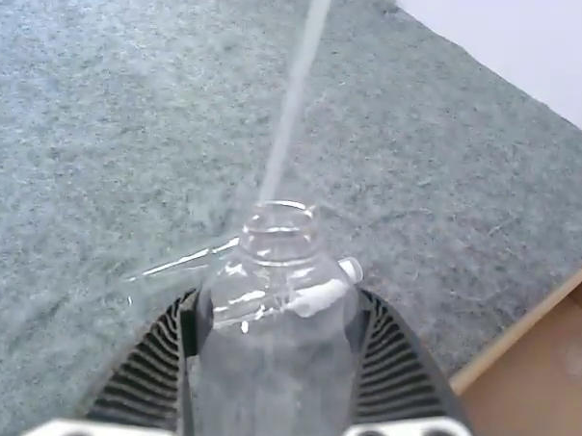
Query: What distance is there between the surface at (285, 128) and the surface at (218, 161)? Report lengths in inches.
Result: approx. 2.3 inches
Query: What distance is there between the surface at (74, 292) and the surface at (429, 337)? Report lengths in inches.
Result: approx. 8.1 inches
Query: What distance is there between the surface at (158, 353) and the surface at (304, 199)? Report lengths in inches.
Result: approx. 8.2 inches
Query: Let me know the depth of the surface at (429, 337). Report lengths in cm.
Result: approx. 25.4 centimeters
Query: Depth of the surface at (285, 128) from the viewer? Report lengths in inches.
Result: approx. 12.9 inches
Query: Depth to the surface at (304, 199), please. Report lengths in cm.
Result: approx. 29.6 centimeters
